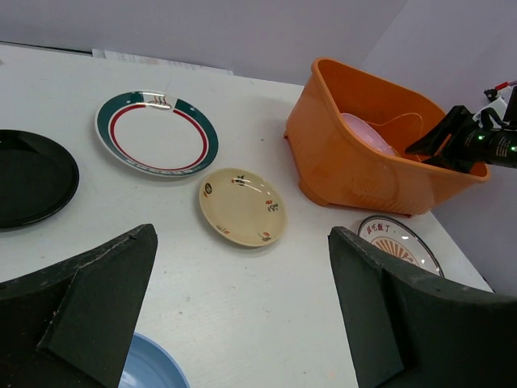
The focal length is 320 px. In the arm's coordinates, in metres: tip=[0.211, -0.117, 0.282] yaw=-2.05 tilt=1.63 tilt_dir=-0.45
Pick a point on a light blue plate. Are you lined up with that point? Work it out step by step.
Light blue plate: pixel (149, 368)
Spot straight below the gripper: (141, 369)
Offset right in the image ≈ 0.008 m
Offset up in the image ≈ 0.002 m
Image right, in the arm's axes = (cos(yaw), sin(yaw)) = (cos(-2.05), sin(-2.05)) = (-0.461, -0.887)
Image up, in the arm's axes = (-sin(yaw), cos(yaw)) = (0.887, -0.461)
Move = offset right · image right + offset up · image up = 0.008 · (-0.461, -0.887) + 0.002 · (0.887, -0.461) = (-0.002, -0.008) m
New position = tip + move = (0.211, -0.117) + (-0.002, -0.008) = (0.209, -0.125) m
Distance to move = √((-0.002)² + (-0.008)²) = 0.008 m
Lined up (within 0.02 m)? 0.008 < 0.02, so yes
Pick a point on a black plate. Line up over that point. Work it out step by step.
Black plate: pixel (38, 170)
Spot straight below the gripper: (141, 369)
Offset right in the image ≈ -0.185 m
Offset up in the image ≈ 0.211 m
Image right, in the arm's axes = (cos(yaw), sin(yaw)) = (cos(-2.05), sin(-2.05)) = (-0.461, -0.887)
Image up, in the arm's axes = (-sin(yaw), cos(yaw)) = (0.887, -0.461)
Move = offset right · image right + offset up · image up = -0.185 · (-0.461, -0.887) + 0.211 · (0.887, -0.461) = (0.272, 0.067) m
New position = tip + move = (0.211, -0.117) + (0.272, 0.067) = (0.483, -0.050) m
Distance to move = √(0.272² + 0.067²) = 0.280 m
Lined up before the move (within 0.02 m)? 0.280 ≥ 0.02, so no
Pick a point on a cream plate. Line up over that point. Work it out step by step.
Cream plate: pixel (241, 205)
Spot straight below the gripper: (141, 369)
Offset right in the image ≈ 0.099 m
Offset up in the image ≈ 0.256 m
Image right, in the arm's axes = (cos(yaw), sin(yaw)) = (cos(-2.05), sin(-2.05)) = (-0.461, -0.887)
Image up, in the arm's axes = (-sin(yaw), cos(yaw)) = (0.887, -0.461)
Move = offset right · image right + offset up · image up = 0.099 · (-0.461, -0.887) + 0.256 · (0.887, -0.461) = (0.181, -0.206) m
New position = tip + move = (0.211, -0.117) + (0.181, -0.206) = (0.392, -0.323) m
Distance to move = √(0.181² + (-0.206)²) = 0.274 m
Lined up before the move (within 0.02 m)? 0.274 ≥ 0.02, so no
